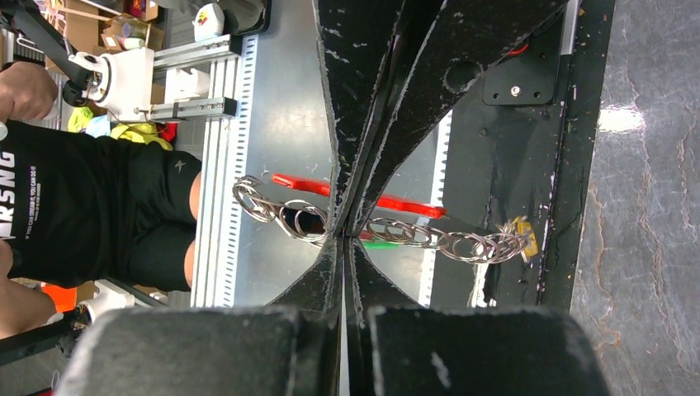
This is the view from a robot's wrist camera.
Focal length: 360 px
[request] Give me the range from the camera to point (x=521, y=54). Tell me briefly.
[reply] Measured from the camera, point (x=521, y=54) is 37.3 cm away.
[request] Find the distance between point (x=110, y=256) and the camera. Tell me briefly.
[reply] Along the camera's viewing axis, point (x=110, y=256) is 82.6 cm out.
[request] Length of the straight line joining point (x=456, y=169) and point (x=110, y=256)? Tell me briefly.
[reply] Point (x=110, y=256) lies at a distance from point (x=456, y=169) of about 81.7 cm.
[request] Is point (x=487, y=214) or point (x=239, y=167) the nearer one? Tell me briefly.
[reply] The nearer to the camera, of point (x=487, y=214) and point (x=239, y=167), is point (x=487, y=214).
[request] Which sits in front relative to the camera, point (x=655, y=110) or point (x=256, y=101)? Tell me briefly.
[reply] Comparing how far point (x=655, y=110) and point (x=256, y=101) are from the camera, the nearer is point (x=655, y=110).
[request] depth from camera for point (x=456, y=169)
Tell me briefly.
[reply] In camera coordinates, point (x=456, y=169) has a depth of 41.4 cm.
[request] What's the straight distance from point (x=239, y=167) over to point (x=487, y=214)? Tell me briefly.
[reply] The distance from point (x=239, y=167) to point (x=487, y=214) is 42.1 cm.
